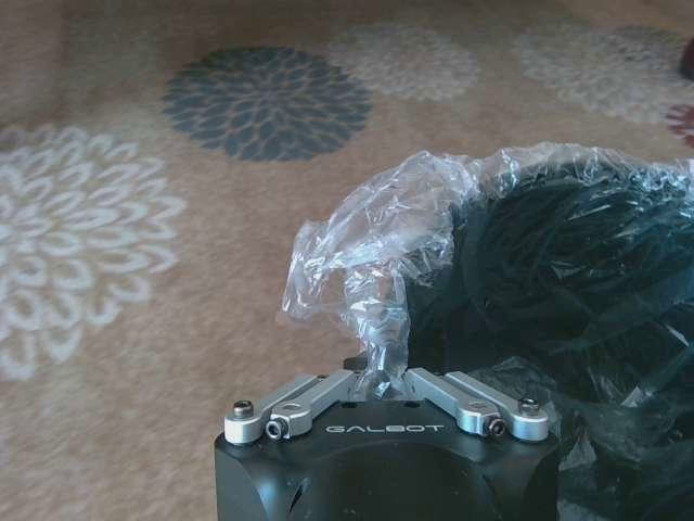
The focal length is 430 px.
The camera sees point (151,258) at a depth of twenty-one inches.
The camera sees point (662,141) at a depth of thirty-four inches.
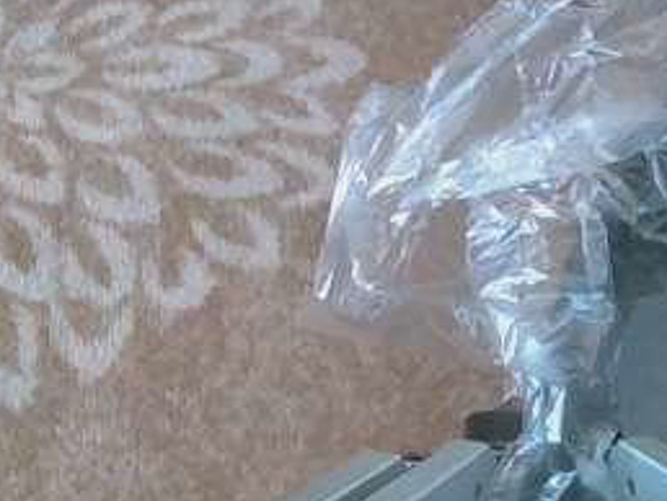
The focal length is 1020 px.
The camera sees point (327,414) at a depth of twenty inches.
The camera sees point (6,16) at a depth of twenty-five inches.
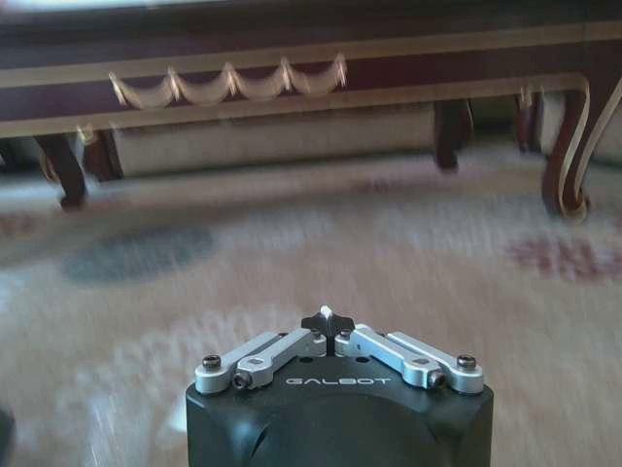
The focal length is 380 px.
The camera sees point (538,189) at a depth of forty-seven inches.
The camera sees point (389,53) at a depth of twenty-nine inches.
